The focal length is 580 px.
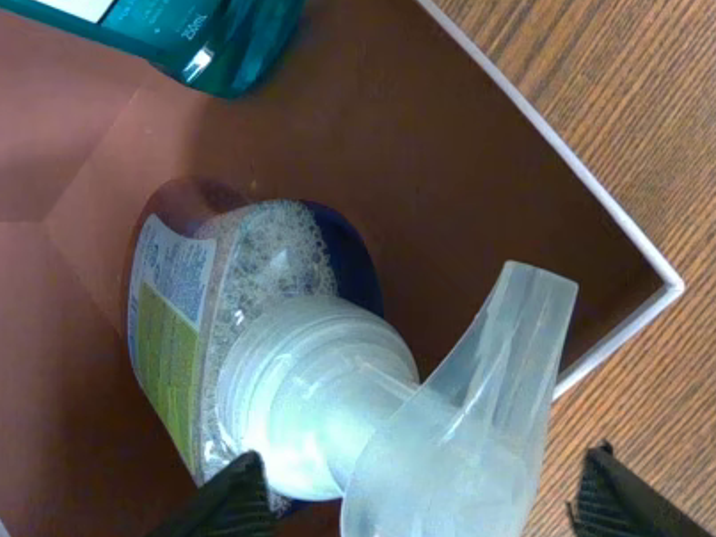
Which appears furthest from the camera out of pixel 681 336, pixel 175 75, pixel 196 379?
pixel 175 75

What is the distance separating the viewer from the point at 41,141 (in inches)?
9.73

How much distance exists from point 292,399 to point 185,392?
4.0cm

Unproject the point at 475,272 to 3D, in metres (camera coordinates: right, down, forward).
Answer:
(0.041, 0.002, 0.196)

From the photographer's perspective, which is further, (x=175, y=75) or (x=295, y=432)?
(x=175, y=75)

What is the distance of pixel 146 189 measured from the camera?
259mm

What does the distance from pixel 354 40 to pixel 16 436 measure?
0.582 ft

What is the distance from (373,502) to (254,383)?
38mm

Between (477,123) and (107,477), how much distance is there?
17.9 cm

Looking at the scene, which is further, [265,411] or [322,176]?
[322,176]

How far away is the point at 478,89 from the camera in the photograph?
19.1 cm

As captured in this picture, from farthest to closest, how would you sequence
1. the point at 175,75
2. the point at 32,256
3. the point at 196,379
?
the point at 32,256, the point at 175,75, the point at 196,379

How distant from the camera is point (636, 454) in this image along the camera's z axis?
0.576 feet

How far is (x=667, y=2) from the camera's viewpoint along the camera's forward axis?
163mm

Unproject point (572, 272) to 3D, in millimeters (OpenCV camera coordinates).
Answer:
(70, 1, 181)

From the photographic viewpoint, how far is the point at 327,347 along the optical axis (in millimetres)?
115

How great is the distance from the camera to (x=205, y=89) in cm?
21.1

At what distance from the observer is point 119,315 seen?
266 millimetres

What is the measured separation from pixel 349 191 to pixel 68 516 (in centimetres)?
14.2

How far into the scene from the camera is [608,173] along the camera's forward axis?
17.4 centimetres

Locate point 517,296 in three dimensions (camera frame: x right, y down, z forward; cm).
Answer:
(2.4, 0.4, 8.6)

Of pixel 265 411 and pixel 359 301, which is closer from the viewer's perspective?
pixel 265 411
